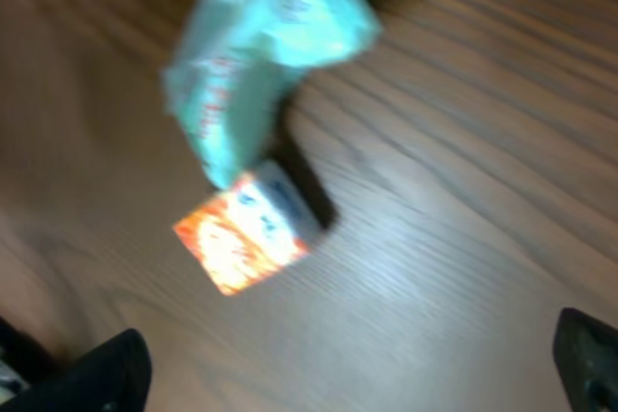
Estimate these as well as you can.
The orange-and-white packet: how far in front of the fingers, along the direction the hand points? No need to be exact.
Answer:
12 cm.
Estimate the left/right move needed to align the gripper with the orange-and-white packet. No need to be exact.
Answer:
Left 5 cm.
